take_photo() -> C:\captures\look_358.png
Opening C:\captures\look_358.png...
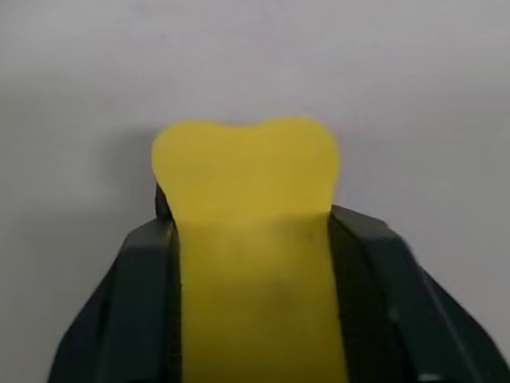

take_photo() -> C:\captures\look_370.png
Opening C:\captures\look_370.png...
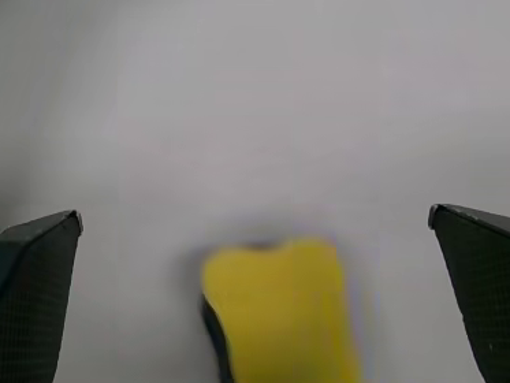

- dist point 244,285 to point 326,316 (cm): 2.5
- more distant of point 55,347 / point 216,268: point 216,268
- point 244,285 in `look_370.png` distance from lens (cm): 16.1
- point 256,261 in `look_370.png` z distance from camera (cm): 16.5
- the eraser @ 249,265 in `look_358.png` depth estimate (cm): 9.1
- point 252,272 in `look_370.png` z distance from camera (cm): 16.3
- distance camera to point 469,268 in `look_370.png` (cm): 9.5
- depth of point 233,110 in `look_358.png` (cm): 11.7
